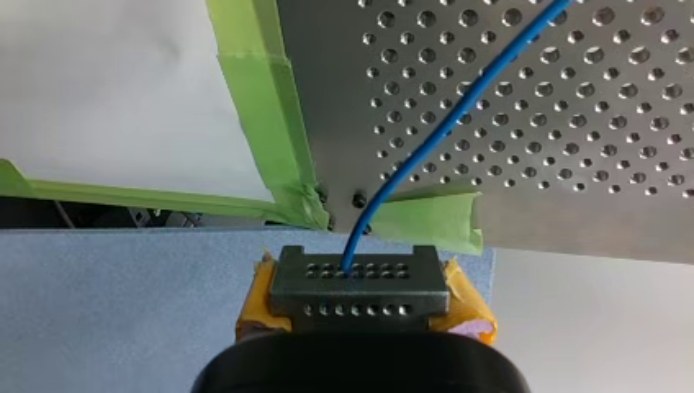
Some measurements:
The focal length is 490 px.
Q1. Compute the depth of pixel (572, 198) in camera coordinates. (Unit: cm) Number only.
A1. 31.9

Q2. I want the one farther from the camera, pixel (626, 208) or pixel (480, 28).
A2. pixel (626, 208)

Q3. Looking at this photo, is pixel (491, 113) farther from the camera than pixel (560, 289)? Reply YES or NO.
A3. NO

